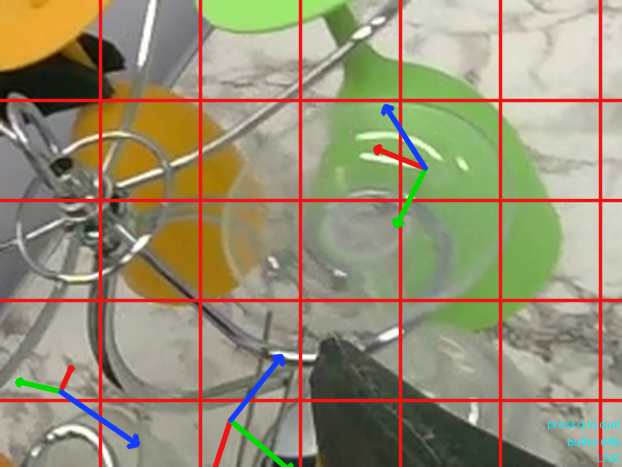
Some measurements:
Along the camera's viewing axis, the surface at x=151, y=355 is 666 mm out.
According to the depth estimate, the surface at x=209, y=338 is 654 mm from the camera.
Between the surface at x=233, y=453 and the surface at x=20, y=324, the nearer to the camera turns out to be the surface at x=233, y=453.
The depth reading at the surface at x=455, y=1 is 736 mm.
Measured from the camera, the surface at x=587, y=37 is 671 mm away.
